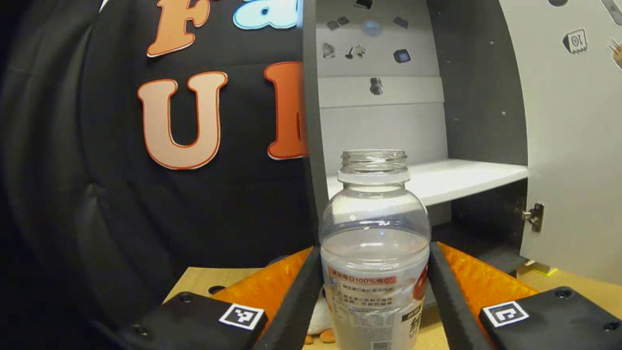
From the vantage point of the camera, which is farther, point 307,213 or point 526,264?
point 307,213

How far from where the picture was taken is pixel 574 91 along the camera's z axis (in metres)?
0.179

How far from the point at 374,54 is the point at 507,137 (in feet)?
1.217

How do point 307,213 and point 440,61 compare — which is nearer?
point 440,61

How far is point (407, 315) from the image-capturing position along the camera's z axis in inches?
4.66

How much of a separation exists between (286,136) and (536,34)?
627 mm

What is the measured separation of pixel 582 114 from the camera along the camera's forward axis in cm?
17.4

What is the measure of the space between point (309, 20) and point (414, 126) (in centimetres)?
39.9

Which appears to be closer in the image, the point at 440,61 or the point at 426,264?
the point at 426,264

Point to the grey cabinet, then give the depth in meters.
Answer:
(481,84), 0.395 meters

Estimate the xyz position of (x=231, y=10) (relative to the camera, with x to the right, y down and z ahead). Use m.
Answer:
(-0.309, -0.573, 0.642)

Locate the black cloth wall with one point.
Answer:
(106,108)

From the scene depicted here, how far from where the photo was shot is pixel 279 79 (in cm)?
65.2

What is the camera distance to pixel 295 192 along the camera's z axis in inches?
27.90

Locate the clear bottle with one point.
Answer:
(375,257)

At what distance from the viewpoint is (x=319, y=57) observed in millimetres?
520

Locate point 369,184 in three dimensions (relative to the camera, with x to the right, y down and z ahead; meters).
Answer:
(0.027, 0.005, 0.118)

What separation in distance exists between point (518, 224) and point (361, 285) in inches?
16.25

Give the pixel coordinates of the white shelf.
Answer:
(453, 178)

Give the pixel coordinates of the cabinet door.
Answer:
[603,131]

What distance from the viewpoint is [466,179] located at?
1.045 ft

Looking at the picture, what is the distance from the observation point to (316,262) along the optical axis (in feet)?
0.455
